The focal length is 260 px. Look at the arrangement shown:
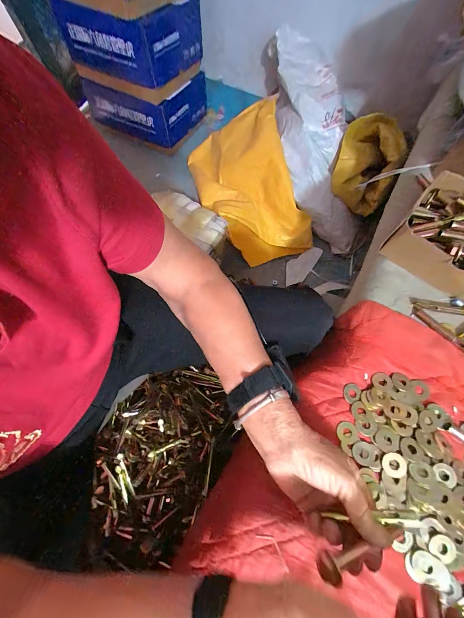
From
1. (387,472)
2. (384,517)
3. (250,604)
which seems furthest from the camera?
(387,472)

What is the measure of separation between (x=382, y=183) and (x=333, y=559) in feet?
3.32

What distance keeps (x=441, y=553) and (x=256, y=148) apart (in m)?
1.01

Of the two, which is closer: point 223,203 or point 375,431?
point 375,431

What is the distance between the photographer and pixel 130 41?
2.495 feet

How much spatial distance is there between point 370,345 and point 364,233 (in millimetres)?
642

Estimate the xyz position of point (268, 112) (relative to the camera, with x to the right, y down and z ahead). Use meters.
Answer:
(0.118, -0.640, 0.840)

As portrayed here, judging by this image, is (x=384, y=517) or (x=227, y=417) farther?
(x=227, y=417)

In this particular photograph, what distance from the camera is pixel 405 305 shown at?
39.2cm

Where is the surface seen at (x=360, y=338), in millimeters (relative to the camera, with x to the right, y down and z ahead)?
(179, 41, 358)

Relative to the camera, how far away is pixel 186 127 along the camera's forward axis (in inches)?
43.47

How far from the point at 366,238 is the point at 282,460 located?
2.700 ft

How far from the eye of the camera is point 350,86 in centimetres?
89.1

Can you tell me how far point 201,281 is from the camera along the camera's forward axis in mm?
304

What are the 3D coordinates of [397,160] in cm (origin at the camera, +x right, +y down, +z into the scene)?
(53.7, -48.5, 83.9)

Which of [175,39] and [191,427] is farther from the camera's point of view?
[175,39]

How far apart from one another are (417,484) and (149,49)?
1.18 meters

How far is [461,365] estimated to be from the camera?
344 mm

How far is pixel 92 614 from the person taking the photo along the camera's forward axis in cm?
19.8

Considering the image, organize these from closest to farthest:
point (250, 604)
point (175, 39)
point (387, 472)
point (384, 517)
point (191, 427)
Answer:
1. point (250, 604)
2. point (384, 517)
3. point (387, 472)
4. point (191, 427)
5. point (175, 39)

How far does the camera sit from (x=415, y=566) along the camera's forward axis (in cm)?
25.9

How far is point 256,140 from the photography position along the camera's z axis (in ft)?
2.86

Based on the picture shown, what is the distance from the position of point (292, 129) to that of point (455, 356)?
3.033 feet
